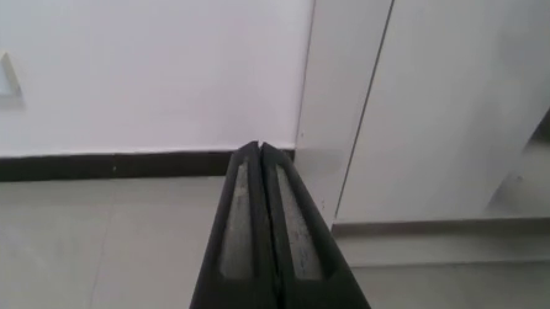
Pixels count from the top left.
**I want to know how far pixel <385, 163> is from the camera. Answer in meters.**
approx. 0.546 m

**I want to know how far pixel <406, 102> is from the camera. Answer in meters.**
approx. 0.488 m

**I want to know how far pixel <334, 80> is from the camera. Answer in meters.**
approx. 0.561 m

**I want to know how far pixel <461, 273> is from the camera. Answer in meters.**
approx. 0.739 m

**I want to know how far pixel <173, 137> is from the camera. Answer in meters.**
approx. 0.758 m

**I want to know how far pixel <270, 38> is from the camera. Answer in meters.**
approx. 0.676 m

